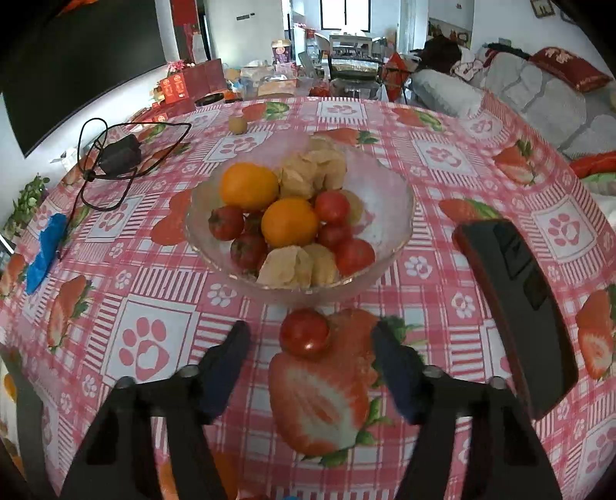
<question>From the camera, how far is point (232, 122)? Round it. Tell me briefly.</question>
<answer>From the lens, point (232, 122) is about 27 centimeters away.</answer>
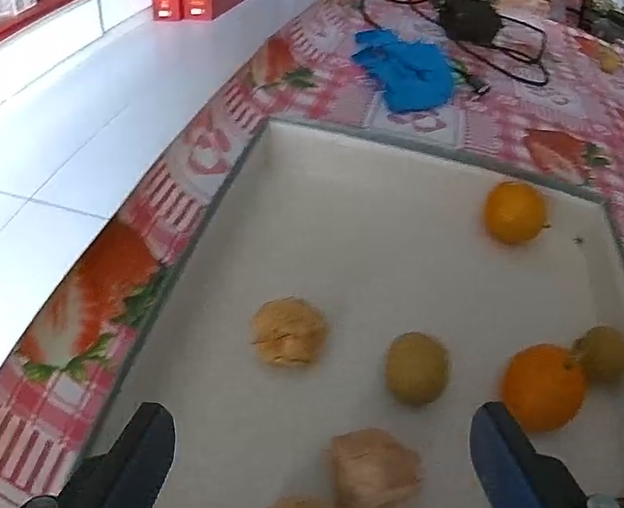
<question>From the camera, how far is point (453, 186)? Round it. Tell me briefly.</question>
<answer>From the lens, point (453, 186) is about 27 centimeters away.</answer>
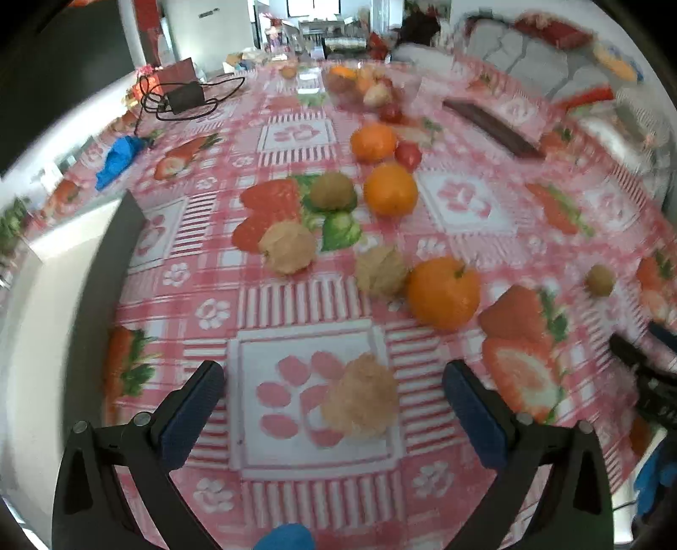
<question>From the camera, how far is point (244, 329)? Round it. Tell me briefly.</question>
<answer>From the lens, point (244, 329) is about 12 centimeters away.</answer>
